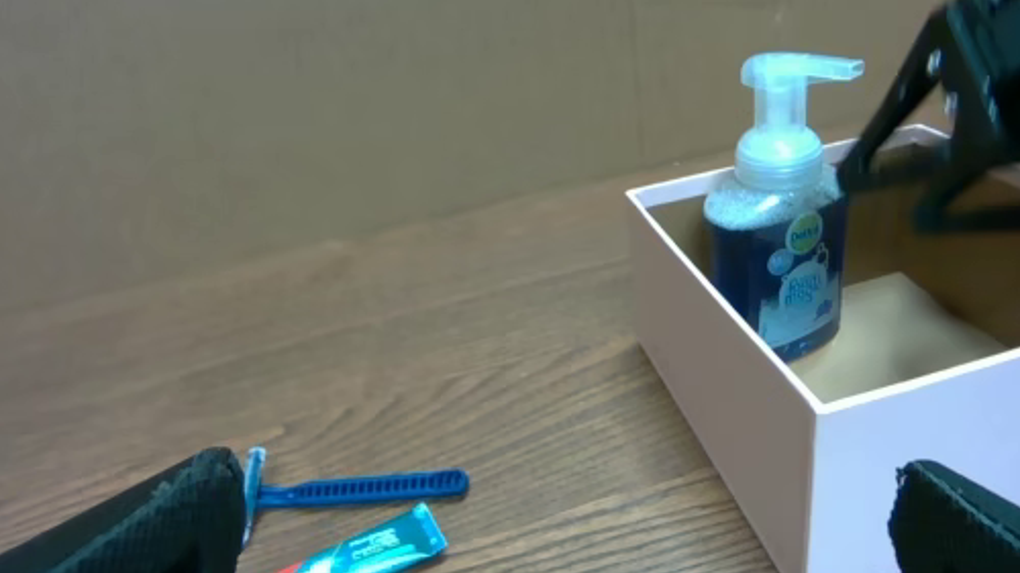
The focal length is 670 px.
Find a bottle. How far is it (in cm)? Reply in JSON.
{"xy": [778, 204], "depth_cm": 31.7}
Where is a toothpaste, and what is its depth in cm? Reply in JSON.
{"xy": [382, 551], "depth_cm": 28.5}
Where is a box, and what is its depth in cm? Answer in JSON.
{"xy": [1016, 366], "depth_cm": 20.9}
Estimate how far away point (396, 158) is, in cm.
58.6
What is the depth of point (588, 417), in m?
0.357
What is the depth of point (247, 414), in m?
0.399
